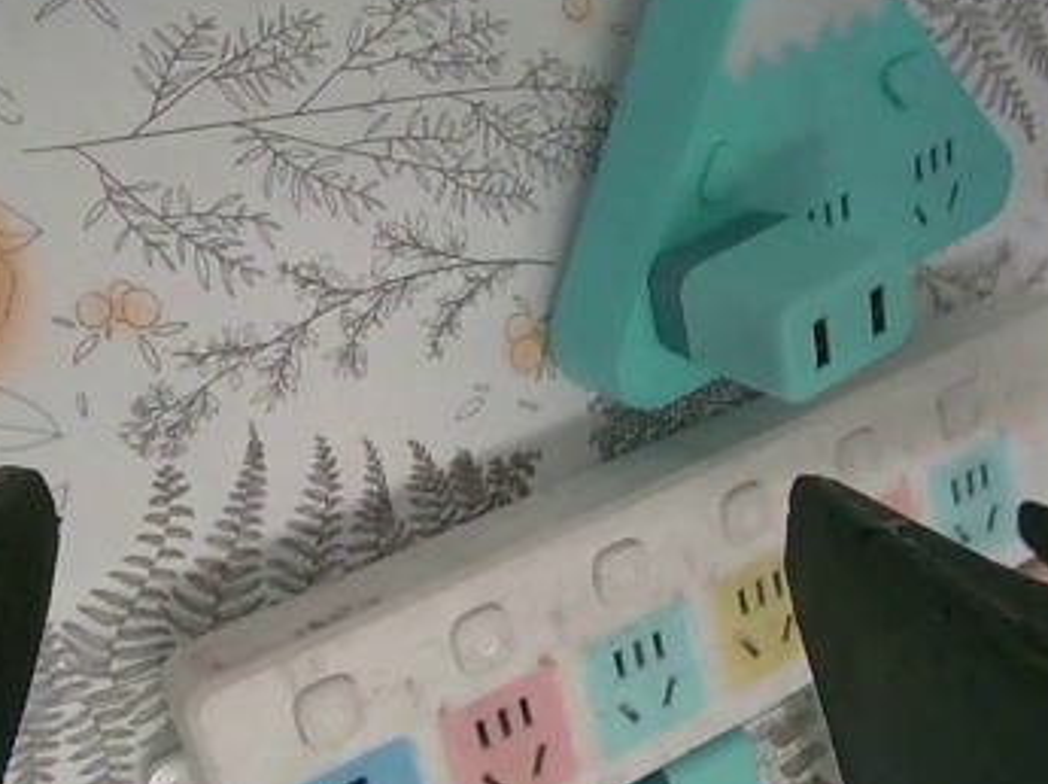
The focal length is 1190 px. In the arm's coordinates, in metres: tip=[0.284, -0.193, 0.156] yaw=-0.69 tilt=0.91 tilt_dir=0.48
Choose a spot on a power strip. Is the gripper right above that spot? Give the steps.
Power strip: pixel (405, 721)
Where the gripper would land: (144, 398)
Offset right in the image ~ 0.055 m
Offset up in the image ~ -0.078 m
Image right, in the arm's axes = (cos(yaw), sin(yaw)) = (cos(-0.69), sin(-0.69)) = (0.771, -0.637)
Image up, in the arm's axes = (-sin(yaw), cos(yaw)) = (0.637, 0.771)
Move = offset right * image right + offset up * image up = 0.055 * (0.771, -0.637) + (-0.078) * (0.637, 0.771) = (-0.007, -0.095) m
Goal = tip + move = (0.284, -0.193) + (-0.007, -0.095) = (0.277, -0.288) m
Distance to move = sqrt((-0.007)**2 + (-0.095)**2) = 0.095 m
Lined up (within 0.02 m)? 0.095 >= 0.02, so no
